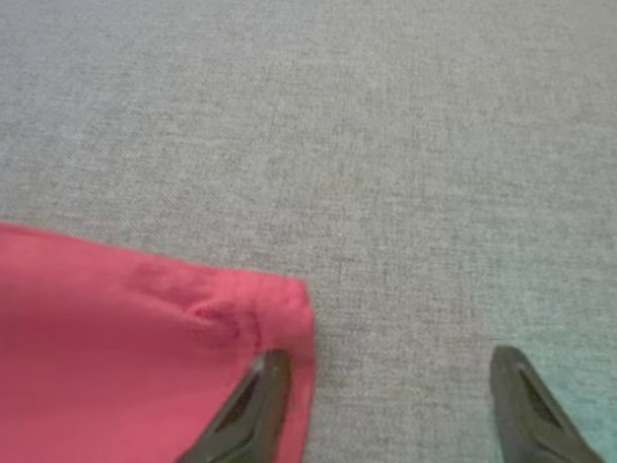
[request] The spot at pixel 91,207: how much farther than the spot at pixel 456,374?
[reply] Roughly 43 mm
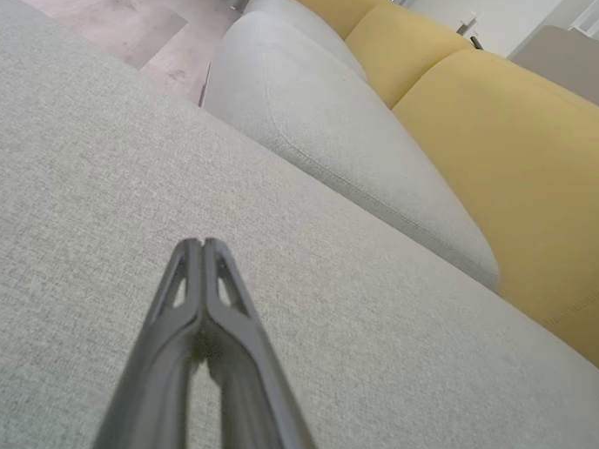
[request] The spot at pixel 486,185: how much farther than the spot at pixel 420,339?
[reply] Roughly 799 mm
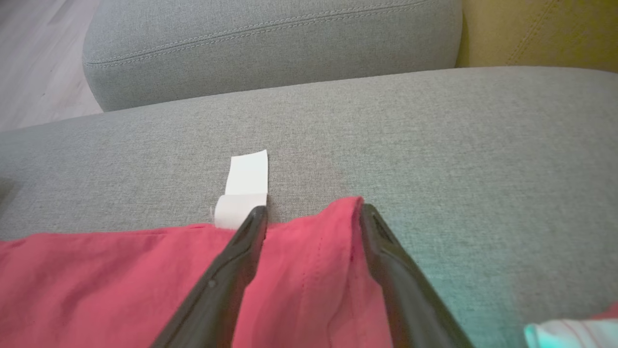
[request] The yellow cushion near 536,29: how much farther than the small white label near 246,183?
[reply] Roughly 103 mm
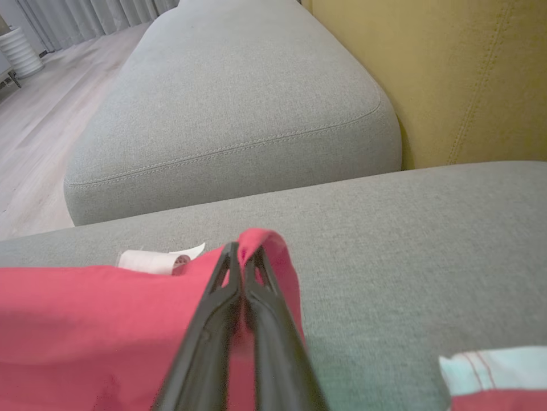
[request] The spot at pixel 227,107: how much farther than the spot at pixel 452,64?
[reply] Roughly 89 mm
